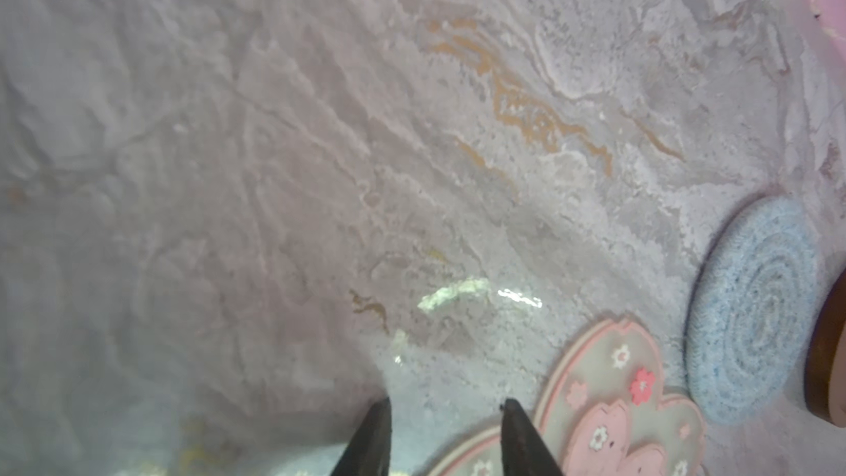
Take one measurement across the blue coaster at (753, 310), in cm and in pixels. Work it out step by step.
Actual span ≈ 10.7 cm
Edge pixels: (719, 422), (786, 196)
Span in pixels = sqrt((786 - 719)^2 + (422 - 196)^2) = 236 px
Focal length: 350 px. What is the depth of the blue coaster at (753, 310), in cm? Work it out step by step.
Distance = focal length * actual span / span in pixels = 350 * 10.7 / 236 = 15.9 cm
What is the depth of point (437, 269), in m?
0.098
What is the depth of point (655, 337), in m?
0.146
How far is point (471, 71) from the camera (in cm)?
9.4
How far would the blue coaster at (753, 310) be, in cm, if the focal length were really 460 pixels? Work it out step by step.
Distance = focal length * actual span / span in pixels = 460 * 10.7 / 236 = 20.9 cm
